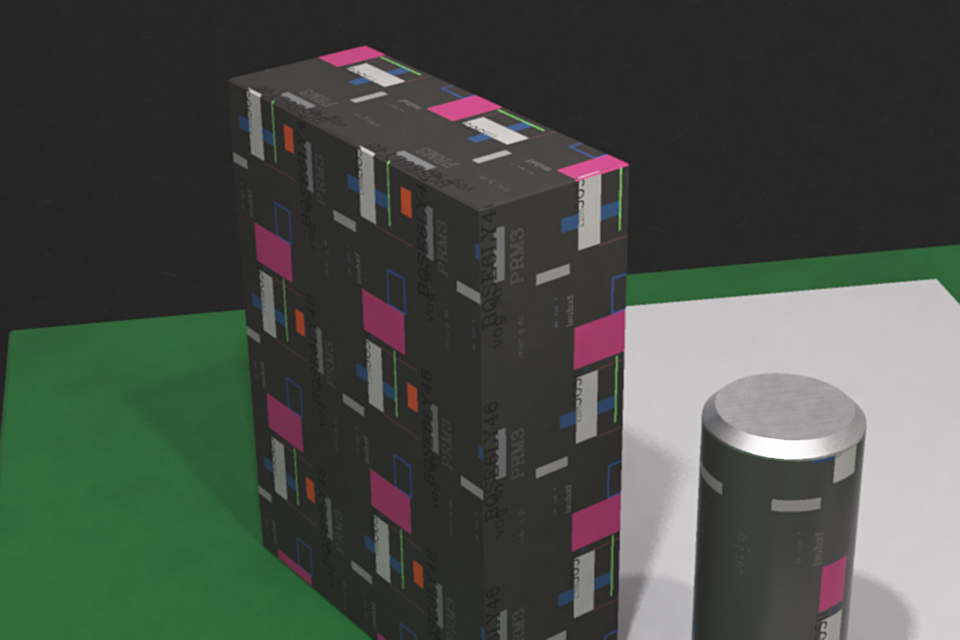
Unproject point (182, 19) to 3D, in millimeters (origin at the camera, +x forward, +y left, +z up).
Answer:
(3806, 597, 603)

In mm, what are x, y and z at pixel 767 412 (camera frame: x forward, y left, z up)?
(612, -93, -30)

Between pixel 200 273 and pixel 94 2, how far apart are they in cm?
137.7

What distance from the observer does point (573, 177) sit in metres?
0.61

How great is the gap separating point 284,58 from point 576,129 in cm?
66.1

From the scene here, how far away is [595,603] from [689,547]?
0.11 metres

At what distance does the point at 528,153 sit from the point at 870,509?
272 millimetres

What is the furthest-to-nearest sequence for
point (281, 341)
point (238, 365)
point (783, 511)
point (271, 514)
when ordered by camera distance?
point (238, 365) > point (271, 514) > point (281, 341) > point (783, 511)

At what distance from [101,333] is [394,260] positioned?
0.37 meters

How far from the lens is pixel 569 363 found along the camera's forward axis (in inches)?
24.97

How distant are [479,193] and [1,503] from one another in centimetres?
32.8

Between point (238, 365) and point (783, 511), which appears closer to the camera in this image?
point (783, 511)

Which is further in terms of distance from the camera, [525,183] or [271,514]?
[271,514]

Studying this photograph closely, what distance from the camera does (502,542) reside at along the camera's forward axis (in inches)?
25.43

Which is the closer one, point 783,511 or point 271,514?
point 783,511

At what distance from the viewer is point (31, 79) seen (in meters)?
3.50

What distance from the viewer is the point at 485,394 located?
0.62 metres

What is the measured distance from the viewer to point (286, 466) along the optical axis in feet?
2.45

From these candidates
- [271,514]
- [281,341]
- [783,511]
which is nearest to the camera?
[783,511]

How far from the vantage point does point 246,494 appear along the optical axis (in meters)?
0.82

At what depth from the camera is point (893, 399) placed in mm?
893

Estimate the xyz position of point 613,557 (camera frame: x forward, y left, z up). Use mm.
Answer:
(684, -48, -86)

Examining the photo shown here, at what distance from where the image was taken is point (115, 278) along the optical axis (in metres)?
2.72
